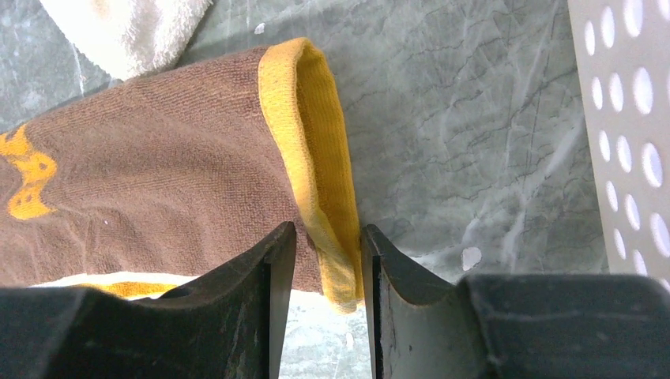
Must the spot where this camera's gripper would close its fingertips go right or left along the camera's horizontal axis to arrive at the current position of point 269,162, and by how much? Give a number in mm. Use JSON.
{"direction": "left", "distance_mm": 26}

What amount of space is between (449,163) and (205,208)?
0.117 meters

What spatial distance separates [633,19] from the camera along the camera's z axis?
0.064 meters

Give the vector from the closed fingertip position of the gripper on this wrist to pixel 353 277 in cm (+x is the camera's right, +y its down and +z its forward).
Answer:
(1.1, 2.0, 0.0)

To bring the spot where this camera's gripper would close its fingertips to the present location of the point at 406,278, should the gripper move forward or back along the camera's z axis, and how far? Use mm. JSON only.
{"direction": "back", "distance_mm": 67}

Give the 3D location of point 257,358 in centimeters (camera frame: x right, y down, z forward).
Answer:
(-1.9, 4.0, 7.9)

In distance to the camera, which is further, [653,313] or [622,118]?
[622,118]

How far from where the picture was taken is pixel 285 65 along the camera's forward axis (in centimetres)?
12.3

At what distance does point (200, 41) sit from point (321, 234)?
11.0cm

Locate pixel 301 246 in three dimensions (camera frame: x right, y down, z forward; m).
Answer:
(-0.018, 0.027, 0.155)

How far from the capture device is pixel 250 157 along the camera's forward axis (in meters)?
0.157

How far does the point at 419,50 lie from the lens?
0.129 m

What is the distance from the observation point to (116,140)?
183mm

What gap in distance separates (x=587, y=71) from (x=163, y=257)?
206mm

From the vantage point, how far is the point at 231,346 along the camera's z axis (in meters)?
0.062

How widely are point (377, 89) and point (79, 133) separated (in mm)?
171

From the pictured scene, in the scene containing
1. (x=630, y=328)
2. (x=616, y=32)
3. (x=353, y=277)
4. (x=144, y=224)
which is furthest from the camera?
(x=144, y=224)

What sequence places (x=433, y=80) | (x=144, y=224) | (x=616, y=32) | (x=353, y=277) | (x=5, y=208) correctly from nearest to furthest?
1. (x=616, y=32)
2. (x=433, y=80)
3. (x=353, y=277)
4. (x=144, y=224)
5. (x=5, y=208)

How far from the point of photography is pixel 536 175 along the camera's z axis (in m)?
0.124

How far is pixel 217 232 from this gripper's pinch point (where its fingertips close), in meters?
0.059

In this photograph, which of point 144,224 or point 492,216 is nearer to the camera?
point 492,216

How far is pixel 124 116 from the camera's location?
17.4 cm

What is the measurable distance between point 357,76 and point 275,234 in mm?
71

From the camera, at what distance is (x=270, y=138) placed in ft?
0.472

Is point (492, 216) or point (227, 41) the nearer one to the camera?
point (492, 216)

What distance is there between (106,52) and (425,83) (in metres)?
0.137

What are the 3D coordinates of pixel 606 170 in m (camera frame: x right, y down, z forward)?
(0.077, -0.005, 0.099)
